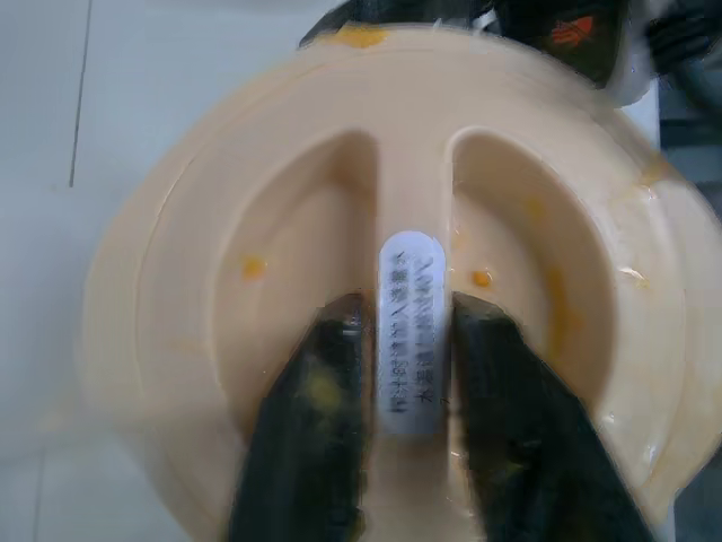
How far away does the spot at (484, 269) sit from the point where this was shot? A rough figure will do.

About 11 cm from the camera.

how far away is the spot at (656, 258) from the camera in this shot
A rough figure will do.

The spot at (656, 258) sits about 10 cm away.

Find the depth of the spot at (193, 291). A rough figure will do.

Roughly 10 cm.

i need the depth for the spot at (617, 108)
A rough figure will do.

Roughly 11 cm from the viewpoint.

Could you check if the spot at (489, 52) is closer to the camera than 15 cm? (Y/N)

Y.

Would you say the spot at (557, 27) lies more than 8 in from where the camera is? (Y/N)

N.

